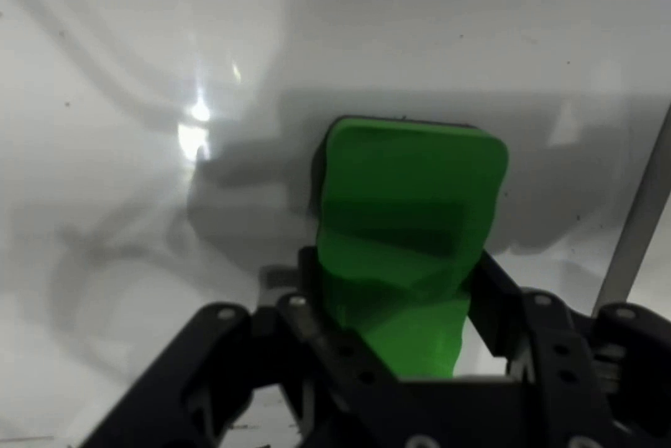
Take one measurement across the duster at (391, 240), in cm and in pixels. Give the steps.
Real size ~ 5.4 cm
Opposite edges: (318, 221), (475, 262)
Apparent size = sqrt((475 - 318)**2 + (262 - 221)**2) = 162 px
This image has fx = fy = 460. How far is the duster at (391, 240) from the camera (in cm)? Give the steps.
Depth = focal length * real size / apparent size = 460 * 5.4 / 162 = 15.3 cm
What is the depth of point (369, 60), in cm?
14.7
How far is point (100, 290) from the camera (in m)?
0.16
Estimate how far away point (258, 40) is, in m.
0.14
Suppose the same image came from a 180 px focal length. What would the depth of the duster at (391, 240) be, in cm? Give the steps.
Depth = focal length * real size / apparent size = 180 * 5.4 / 162 = 6.0 cm
